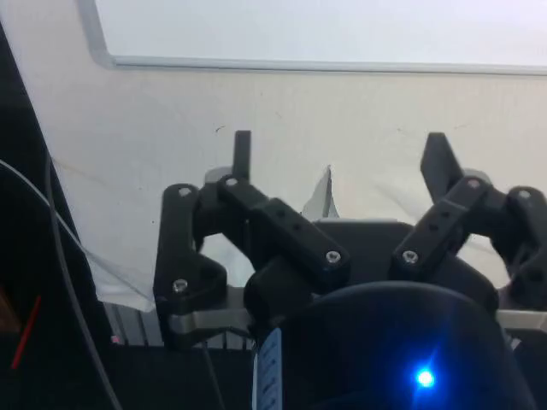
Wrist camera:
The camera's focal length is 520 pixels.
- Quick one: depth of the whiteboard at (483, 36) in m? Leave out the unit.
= 0.543
